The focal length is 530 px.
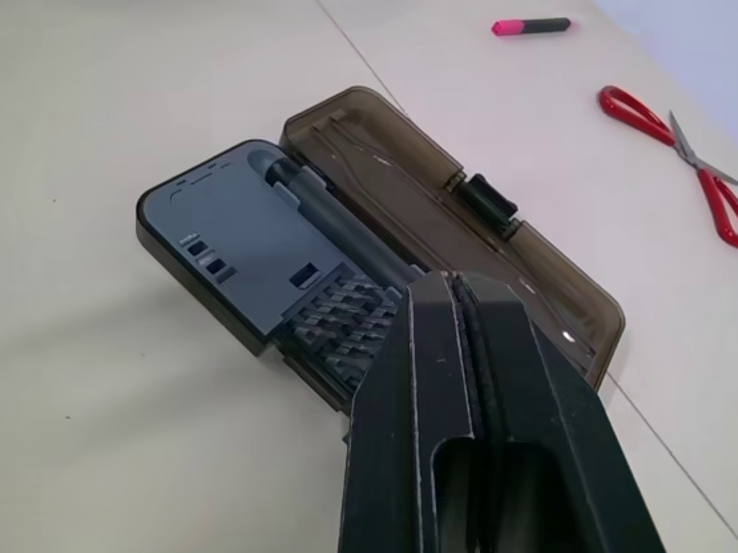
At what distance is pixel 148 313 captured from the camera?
200mm

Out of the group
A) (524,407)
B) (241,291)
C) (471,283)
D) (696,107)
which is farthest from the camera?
(696,107)

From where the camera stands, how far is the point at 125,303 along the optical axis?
0.651 feet

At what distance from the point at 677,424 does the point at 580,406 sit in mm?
263

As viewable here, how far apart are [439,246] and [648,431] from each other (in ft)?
0.470

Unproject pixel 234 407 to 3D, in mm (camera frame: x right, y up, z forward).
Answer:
(-49, -48, 193)

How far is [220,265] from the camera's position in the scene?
0.206m

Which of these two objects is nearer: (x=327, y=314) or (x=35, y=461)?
(x=35, y=461)

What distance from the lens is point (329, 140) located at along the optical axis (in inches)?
11.12

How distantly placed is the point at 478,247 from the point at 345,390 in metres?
0.125

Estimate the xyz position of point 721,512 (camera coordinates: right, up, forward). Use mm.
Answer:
(174, -117, 257)

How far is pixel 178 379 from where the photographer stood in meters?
0.191

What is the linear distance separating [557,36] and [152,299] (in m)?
0.477

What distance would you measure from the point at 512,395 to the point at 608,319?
0.254 meters

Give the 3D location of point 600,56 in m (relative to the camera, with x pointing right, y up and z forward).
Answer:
(0.236, 0.224, 0.520)

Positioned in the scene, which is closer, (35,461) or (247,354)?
(35,461)

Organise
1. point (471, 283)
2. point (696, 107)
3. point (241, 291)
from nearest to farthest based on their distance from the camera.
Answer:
point (471, 283), point (241, 291), point (696, 107)

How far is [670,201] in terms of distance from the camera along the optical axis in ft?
1.355

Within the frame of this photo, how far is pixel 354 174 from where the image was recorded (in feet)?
0.913

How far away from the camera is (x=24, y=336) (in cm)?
17.9

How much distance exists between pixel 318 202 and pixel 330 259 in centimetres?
2.8

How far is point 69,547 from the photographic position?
15.3cm

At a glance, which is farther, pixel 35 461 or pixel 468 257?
pixel 468 257
